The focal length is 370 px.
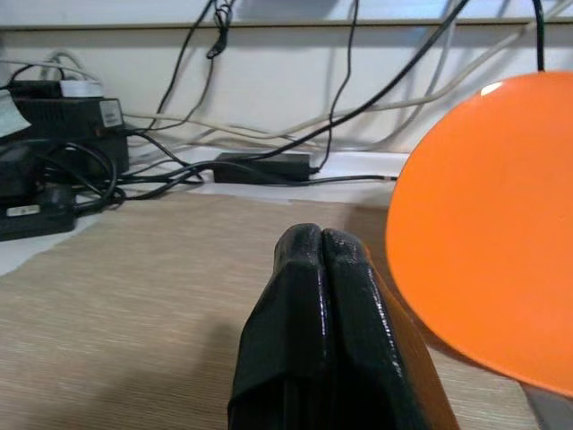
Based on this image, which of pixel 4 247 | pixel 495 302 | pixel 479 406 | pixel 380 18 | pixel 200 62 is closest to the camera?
pixel 479 406

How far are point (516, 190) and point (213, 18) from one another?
42.4 cm

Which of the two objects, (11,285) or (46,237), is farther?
(46,237)

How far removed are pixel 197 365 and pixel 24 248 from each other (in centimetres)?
23.7

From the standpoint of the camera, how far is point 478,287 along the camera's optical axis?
0.205 meters

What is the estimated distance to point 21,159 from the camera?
0.335m

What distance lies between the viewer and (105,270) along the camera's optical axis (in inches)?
11.20

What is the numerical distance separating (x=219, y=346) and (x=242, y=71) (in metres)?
0.414

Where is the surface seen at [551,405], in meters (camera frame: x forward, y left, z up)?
(0.169, -0.123, -0.088)

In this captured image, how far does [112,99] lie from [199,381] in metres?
0.463

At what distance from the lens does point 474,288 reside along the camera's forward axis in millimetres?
205

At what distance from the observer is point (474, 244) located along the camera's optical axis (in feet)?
0.707

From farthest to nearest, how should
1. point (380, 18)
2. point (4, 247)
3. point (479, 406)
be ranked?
point (380, 18) → point (4, 247) → point (479, 406)

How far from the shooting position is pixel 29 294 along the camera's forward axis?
9.97 inches

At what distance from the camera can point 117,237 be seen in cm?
34.0

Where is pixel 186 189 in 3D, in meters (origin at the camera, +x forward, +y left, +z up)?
(0.467, 0.133, 0.036)

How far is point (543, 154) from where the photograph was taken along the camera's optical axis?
0.737 ft

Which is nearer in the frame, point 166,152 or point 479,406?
point 479,406

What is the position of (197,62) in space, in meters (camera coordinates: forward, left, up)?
(0.516, 0.132, 0.222)

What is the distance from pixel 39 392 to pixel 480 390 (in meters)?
0.216

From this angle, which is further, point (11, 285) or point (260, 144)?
point (260, 144)

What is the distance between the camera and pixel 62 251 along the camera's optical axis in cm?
31.7

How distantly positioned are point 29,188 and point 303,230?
0.356 metres
